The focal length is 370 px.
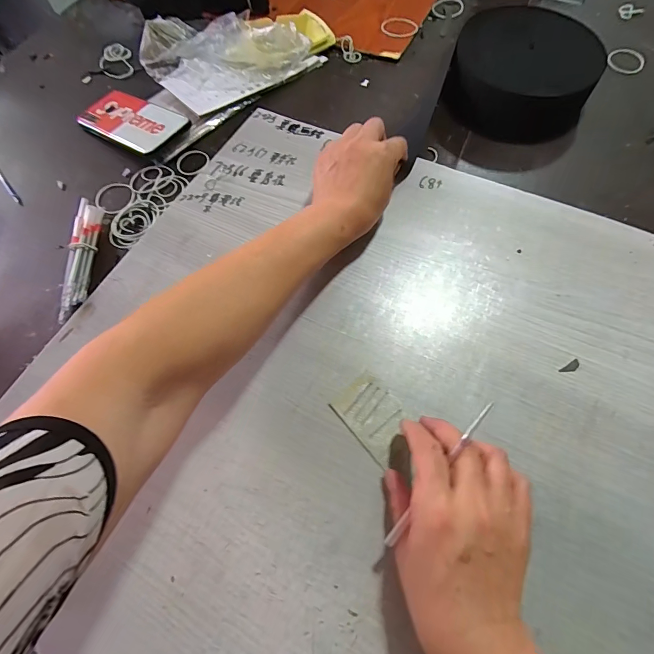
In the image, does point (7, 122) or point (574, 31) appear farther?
point (7, 122)

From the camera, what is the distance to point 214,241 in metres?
0.408

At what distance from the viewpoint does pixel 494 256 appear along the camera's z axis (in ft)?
1.264

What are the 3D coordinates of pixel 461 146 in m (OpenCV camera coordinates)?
(0.166, -0.222, 0.460)

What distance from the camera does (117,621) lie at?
26.6 centimetres

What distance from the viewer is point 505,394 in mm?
326

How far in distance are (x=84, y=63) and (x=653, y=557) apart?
85.1 centimetres

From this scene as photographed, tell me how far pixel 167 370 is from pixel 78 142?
1.468 feet

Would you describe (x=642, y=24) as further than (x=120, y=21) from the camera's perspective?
No

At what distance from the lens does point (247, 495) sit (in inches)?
11.87

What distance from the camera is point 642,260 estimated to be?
0.378 metres

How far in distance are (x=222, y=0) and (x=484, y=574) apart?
2.611 ft

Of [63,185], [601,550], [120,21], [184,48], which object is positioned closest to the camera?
[601,550]

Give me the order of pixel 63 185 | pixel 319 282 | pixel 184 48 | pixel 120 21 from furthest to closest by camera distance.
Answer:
1. pixel 120 21
2. pixel 184 48
3. pixel 63 185
4. pixel 319 282

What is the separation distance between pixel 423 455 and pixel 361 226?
21.7 cm

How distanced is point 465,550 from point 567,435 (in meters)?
0.157

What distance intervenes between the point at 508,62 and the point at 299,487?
20.47 inches

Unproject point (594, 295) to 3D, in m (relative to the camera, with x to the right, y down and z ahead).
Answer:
(0.261, -0.031, 0.365)

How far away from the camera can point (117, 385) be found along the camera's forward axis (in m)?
0.210

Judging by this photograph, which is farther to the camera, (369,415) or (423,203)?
(423,203)

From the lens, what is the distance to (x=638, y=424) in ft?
1.025

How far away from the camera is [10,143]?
0.491m

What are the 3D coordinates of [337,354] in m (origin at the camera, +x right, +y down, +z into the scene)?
(0.010, 0.026, 0.345)
